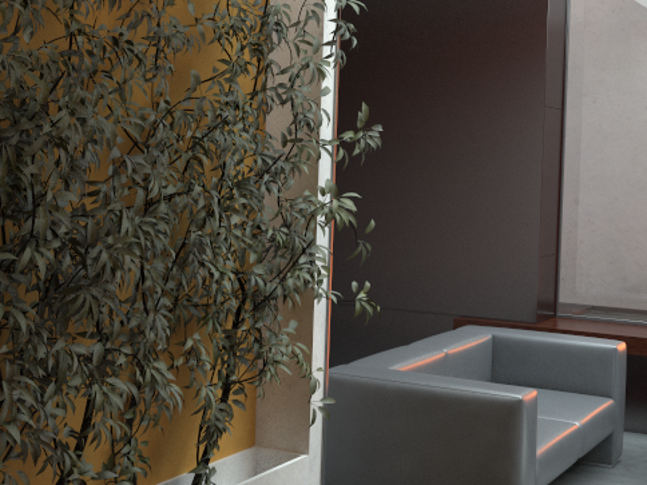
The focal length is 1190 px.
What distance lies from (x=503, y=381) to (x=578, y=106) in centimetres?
219

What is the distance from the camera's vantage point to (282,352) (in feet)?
14.6

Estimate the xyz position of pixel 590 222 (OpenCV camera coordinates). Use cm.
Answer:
(175, -14, 801)

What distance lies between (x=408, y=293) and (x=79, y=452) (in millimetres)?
4933

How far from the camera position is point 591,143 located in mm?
7985

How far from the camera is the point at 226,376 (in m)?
4.52

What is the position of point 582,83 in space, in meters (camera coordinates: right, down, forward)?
(1.71, -1.06, 7.99)

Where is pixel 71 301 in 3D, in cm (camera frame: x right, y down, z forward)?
(-64, 15, 297)

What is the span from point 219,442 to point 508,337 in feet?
8.30

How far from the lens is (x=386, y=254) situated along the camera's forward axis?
26.7ft

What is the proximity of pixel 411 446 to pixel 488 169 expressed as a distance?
10.0ft

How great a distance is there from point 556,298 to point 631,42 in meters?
1.76

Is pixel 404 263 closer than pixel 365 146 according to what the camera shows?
No

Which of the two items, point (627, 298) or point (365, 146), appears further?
point (627, 298)

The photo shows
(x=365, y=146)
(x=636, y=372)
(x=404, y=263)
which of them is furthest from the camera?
(x=404, y=263)

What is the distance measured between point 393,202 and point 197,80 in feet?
15.4

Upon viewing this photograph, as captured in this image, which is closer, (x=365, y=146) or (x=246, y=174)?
(x=246, y=174)

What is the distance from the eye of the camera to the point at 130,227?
3.18 metres

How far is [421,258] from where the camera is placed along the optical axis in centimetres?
802

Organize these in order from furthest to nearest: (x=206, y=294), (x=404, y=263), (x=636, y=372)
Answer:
(x=404, y=263), (x=636, y=372), (x=206, y=294)

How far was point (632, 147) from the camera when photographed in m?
7.87

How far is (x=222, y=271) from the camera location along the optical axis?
415 cm

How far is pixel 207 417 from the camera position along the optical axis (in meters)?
4.19
